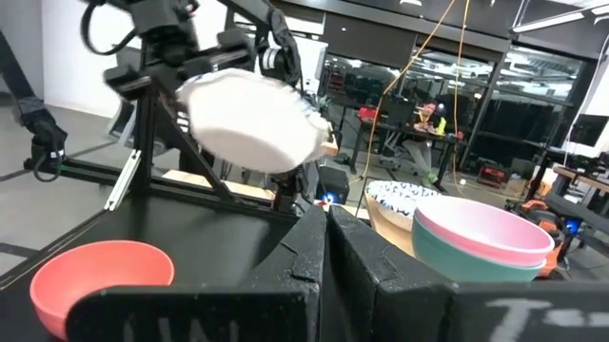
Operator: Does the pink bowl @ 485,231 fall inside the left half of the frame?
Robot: no
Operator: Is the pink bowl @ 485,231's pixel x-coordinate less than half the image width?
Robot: no
